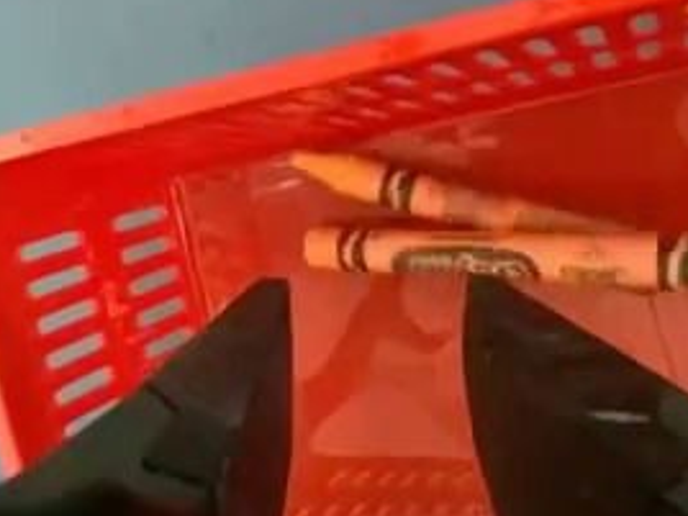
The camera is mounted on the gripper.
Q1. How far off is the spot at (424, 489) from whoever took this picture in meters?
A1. 0.187 m

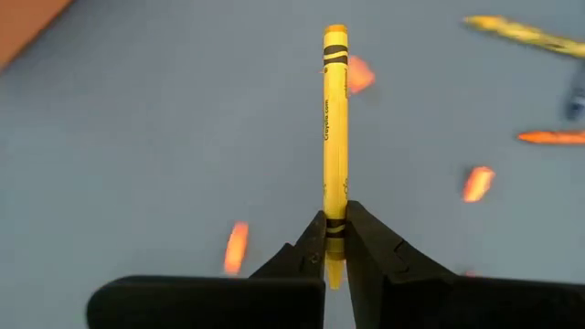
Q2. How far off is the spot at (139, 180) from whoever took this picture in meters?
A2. 0.199 m

